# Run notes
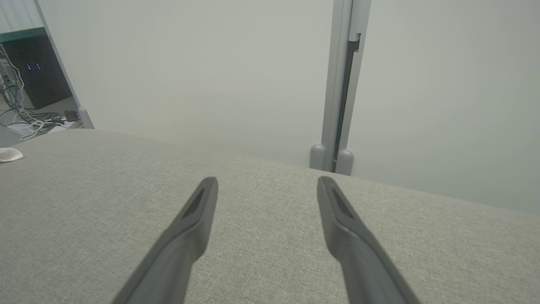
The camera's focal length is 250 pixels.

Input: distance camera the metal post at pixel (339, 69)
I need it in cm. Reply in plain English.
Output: The metal post at pixel (339, 69) is at a depth of 56.2 cm.
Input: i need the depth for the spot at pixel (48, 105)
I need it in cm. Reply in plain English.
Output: Judging by eye, the spot at pixel (48, 105) is 185.3 cm from the camera.
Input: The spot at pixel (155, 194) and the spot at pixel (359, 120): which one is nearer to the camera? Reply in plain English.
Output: Of the spot at pixel (155, 194) and the spot at pixel (359, 120), the one in front from the camera's view is the spot at pixel (155, 194).
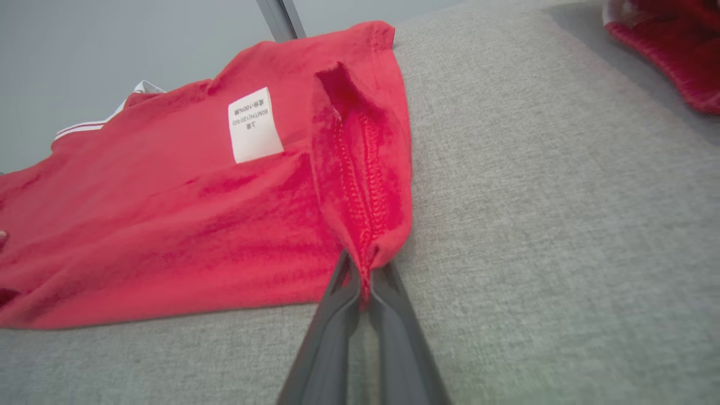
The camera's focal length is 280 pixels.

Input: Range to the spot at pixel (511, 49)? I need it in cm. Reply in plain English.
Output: Relative to the camera, the spot at pixel (511, 49) sits at a depth of 16.7 cm.
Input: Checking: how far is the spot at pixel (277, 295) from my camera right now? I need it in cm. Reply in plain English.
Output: The photo places the spot at pixel (277, 295) at a depth of 10.2 cm.
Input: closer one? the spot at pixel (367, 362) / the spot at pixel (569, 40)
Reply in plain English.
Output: Looking at the spot at pixel (367, 362) and the spot at pixel (569, 40), the camera sits closer to the spot at pixel (367, 362).
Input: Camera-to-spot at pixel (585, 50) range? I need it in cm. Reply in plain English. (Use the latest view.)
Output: The spot at pixel (585, 50) is at a depth of 14.6 cm.
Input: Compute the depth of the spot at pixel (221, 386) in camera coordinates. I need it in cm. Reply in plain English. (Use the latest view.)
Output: The spot at pixel (221, 386) lies at roughly 9.2 cm from the camera.
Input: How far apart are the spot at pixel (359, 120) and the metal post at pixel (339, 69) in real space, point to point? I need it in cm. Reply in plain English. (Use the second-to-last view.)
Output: Between the spot at pixel (359, 120) and the metal post at pixel (339, 69), the distance is 12.5 cm.
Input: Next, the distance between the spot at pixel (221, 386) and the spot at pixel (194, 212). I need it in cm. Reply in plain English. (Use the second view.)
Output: A straight line from the spot at pixel (221, 386) to the spot at pixel (194, 212) would be 8.0 cm long.
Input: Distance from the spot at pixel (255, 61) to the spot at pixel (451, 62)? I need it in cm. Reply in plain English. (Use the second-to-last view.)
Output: Taking depth into account, the spot at pixel (451, 62) and the spot at pixel (255, 61) are 41.0 cm apart.
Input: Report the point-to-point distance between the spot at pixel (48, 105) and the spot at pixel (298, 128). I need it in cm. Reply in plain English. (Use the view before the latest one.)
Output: Going straight from the spot at pixel (48, 105) to the spot at pixel (298, 128) covers 219.7 cm.
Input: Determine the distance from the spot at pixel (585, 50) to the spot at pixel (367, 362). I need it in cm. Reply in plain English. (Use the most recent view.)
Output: The 3D distance between the spot at pixel (585, 50) and the spot at pixel (367, 362) comes to 19.4 cm.
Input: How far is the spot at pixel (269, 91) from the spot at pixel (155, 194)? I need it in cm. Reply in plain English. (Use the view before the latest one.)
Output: The distance from the spot at pixel (269, 91) to the spot at pixel (155, 194) is 43.8 cm.
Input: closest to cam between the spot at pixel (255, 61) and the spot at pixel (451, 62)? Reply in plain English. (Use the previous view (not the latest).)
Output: Depth-wise, of the spot at pixel (255, 61) and the spot at pixel (451, 62), the nearer is the spot at pixel (451, 62).
